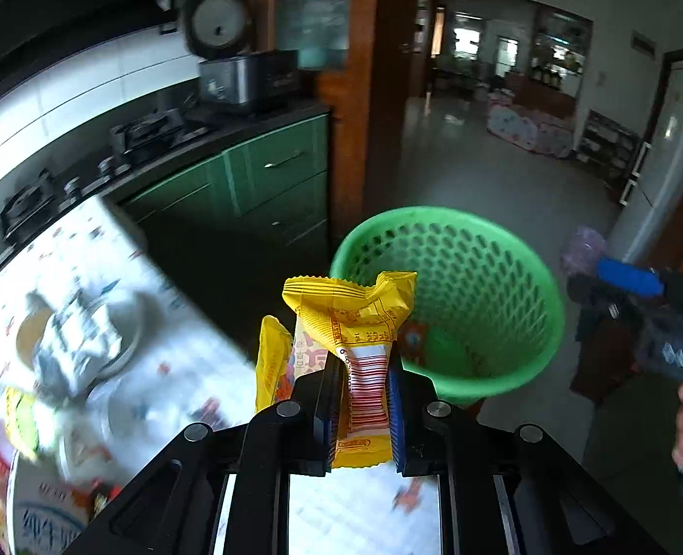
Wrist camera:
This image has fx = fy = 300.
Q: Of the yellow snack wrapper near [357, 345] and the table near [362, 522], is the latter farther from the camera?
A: yep
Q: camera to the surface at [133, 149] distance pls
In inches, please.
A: about 25.6 in
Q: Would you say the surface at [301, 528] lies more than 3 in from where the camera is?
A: yep
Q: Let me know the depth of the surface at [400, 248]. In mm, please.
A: about 430 mm
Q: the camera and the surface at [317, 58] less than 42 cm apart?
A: nope
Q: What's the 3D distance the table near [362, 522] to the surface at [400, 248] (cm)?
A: about 35.4 cm
